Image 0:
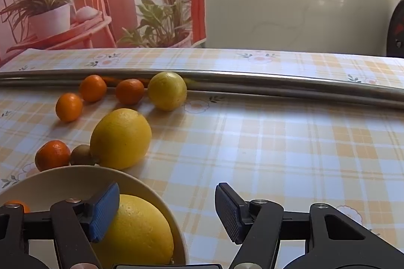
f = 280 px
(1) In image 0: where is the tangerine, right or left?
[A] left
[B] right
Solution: A
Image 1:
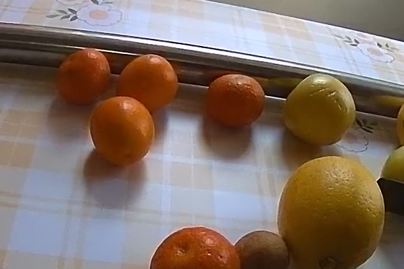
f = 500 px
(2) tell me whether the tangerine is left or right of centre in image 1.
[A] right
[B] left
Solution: B
